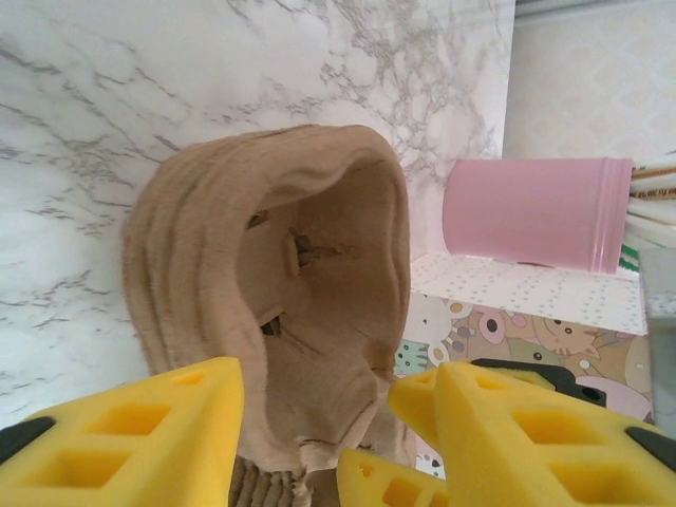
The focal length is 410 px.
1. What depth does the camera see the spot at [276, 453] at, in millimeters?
125 mm
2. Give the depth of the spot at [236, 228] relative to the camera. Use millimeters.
102 mm
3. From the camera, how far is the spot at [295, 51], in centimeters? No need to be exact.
22 cm
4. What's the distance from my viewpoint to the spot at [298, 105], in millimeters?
223 mm
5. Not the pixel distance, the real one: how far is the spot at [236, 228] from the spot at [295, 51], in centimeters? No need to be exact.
15 cm
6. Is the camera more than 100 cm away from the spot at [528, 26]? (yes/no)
no
